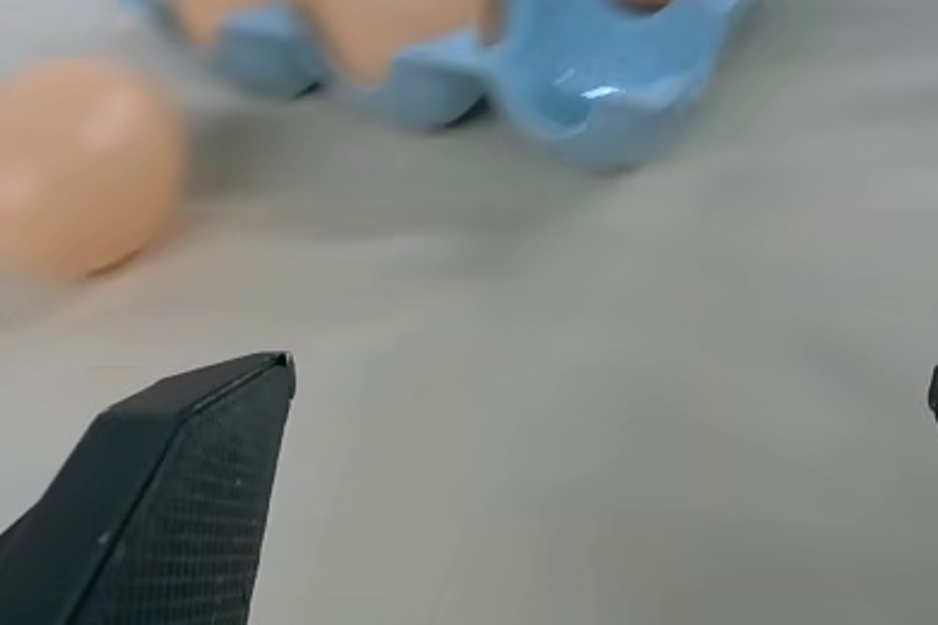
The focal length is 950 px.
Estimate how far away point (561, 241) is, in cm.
19.9
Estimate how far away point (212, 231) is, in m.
0.208
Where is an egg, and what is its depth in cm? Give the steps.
Position in the image: (73, 164)
Edges: (70, 58), (70, 280)
Apparent size = 280 - 58 = 222 px
Actual size ≈ 4.4 cm
Distance = focal length × actual size / apparent size = 950 × 4.4 / 222 = 18.8 cm
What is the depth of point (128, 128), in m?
0.184
